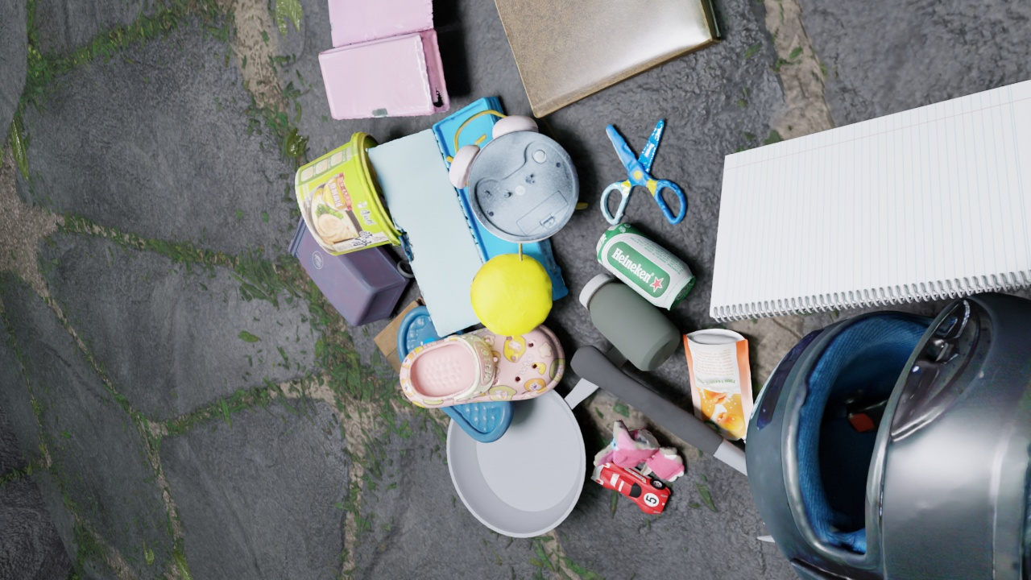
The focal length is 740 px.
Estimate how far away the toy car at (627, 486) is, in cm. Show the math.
Endpoints: (596, 467), (664, 509)
Real size ≈ 9.4 cm
Apparent size = √((664 - 596)² + (509 - 467)²) = 80 px
Distance from the camera = focal length × real size / apparent size = 740 × 9.4 / 80 = 87.0 cm
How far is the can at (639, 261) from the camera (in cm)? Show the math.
Endpoints: (602, 234), (686, 296)
Real size ≈ 10.9 cm
Apparent size = √((686 - 602)² + (296 - 234)²) = 104 px
Distance from the camera = focal length × real size / apparent size = 740 × 10.9 / 104 = 77.6 cm
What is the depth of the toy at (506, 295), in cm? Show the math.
Endpoints: (511, 253), (511, 336)
Real size ≈ 9.3 cm
Apparent size = 336 - 253 = 83 px
Distance from the camera = focal length × real size / apparent size = 740 × 9.3 / 83 = 82.9 cm
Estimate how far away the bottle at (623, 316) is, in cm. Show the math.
Endpoints: (589, 281), (667, 359)
Real size ≈ 11.8 cm
Apparent size = √((667 - 589)² + (359 - 281)²) = 110 px
Distance from the camera = focal length × real size / apparent size = 740 × 11.8 / 110 = 79.4 cm
